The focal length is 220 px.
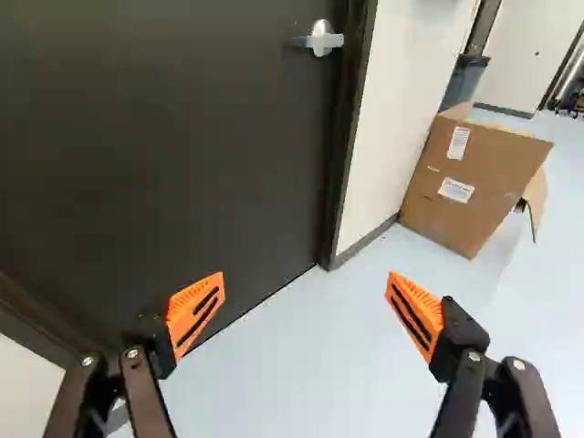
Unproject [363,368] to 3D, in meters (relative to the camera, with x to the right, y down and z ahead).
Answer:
(0.234, 0.513, 0.792)

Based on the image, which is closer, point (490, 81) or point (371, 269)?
point (371, 269)

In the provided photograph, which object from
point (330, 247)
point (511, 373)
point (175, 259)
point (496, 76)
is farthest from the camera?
point (496, 76)

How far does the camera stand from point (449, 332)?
111 mm

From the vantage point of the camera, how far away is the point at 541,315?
3.235 ft

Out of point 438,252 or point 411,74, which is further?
point 438,252

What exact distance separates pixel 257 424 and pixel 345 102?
1.03m

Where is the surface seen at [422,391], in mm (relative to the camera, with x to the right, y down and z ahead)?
(428, 564, 741)

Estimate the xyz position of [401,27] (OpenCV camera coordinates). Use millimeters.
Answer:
(307, -603, 635)

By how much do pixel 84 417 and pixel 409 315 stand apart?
0.17 meters

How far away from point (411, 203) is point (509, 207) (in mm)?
459

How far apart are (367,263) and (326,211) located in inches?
17.25

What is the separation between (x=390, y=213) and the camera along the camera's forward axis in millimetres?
1333

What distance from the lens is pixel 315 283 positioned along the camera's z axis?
3.528 ft

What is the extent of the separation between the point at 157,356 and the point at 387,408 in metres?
0.87

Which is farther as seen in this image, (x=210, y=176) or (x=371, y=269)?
(x=371, y=269)

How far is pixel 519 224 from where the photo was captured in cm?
153.0

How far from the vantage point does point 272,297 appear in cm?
100.5

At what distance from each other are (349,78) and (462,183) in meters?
0.87

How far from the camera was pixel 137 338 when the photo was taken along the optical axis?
10.7 cm

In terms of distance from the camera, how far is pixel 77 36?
1.006ft

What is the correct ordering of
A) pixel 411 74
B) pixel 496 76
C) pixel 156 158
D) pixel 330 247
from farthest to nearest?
pixel 496 76 → pixel 330 247 → pixel 411 74 → pixel 156 158

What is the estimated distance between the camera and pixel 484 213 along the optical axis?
3.577 ft
